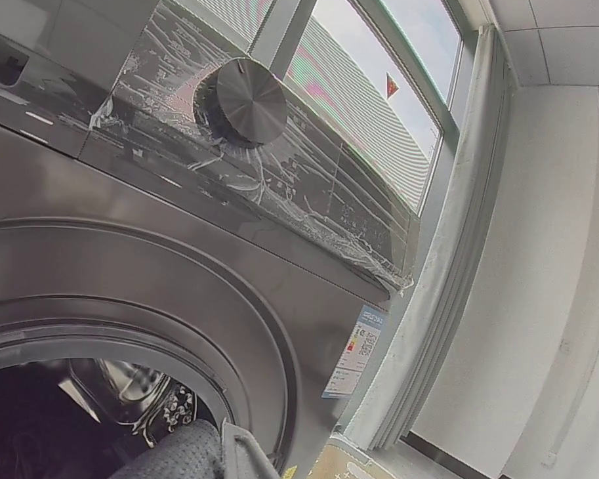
Question: I need to know which of the drum @ x=12, y=446 and the surface at x=365, y=114 is farther from the camera.
Answer: the surface at x=365, y=114

Question: I need to know which of the surface at x=193, y=210 and the surface at x=28, y=119 is farther from the camera.
Answer: the surface at x=193, y=210

Question: I need to know which of the surface at x=39, y=2 and the surface at x=443, y=363 is farther from the camera.
Answer: the surface at x=443, y=363

Question: I need to know which of the surface at x=62, y=394 and the surface at x=479, y=259 is farther from the camera.
Answer: the surface at x=479, y=259

Question: In the actual world, the drum @ x=12, y=446 is how far from the surface at x=365, y=114?
Answer: 1.72 m

Question: how far is it the surface at x=479, y=259 to the surface at x=193, y=210
Answer: 2.57 m

